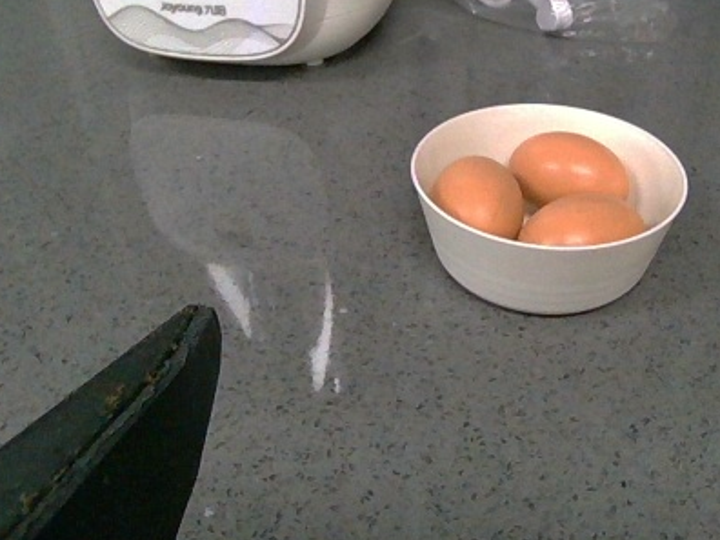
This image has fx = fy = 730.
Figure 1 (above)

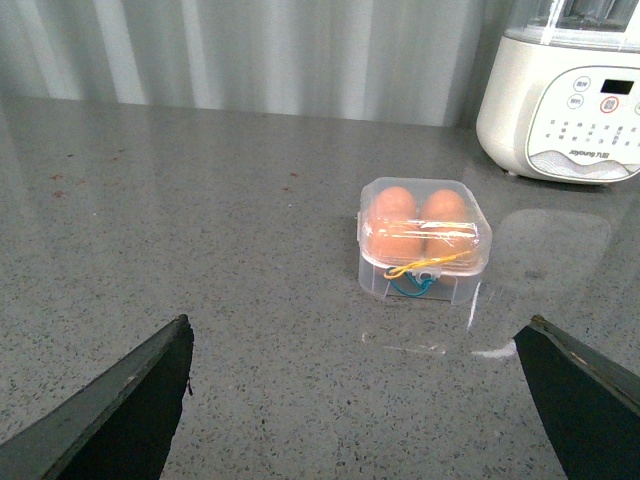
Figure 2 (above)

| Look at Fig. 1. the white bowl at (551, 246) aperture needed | 10.5 cm. |
